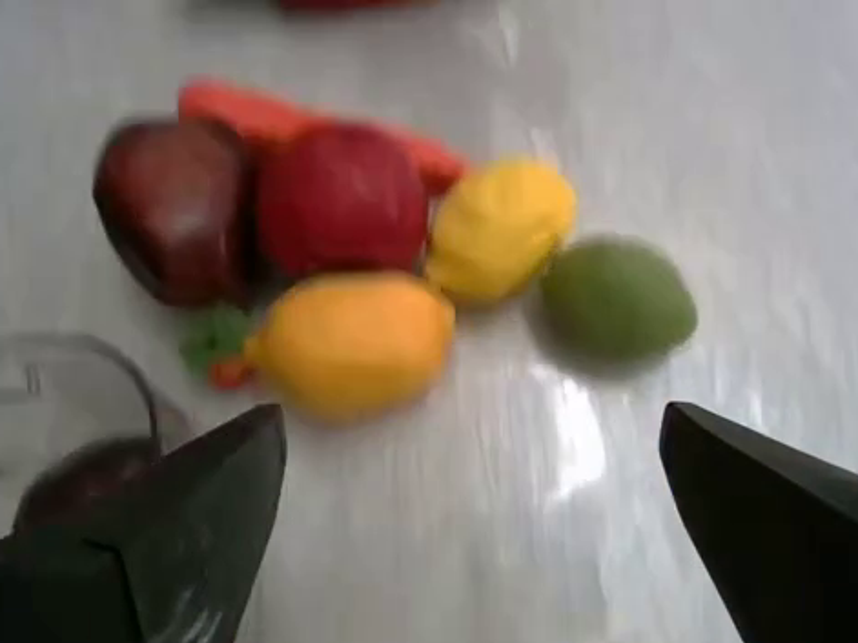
If I draw an arrow from the green lime to the gripper, does it point left or right?
(A) left
(B) right
Answer:
A
Which side of the gripper, right or left, faces toward the green lime in the camera image?
(A) left
(B) right
Answer:
B
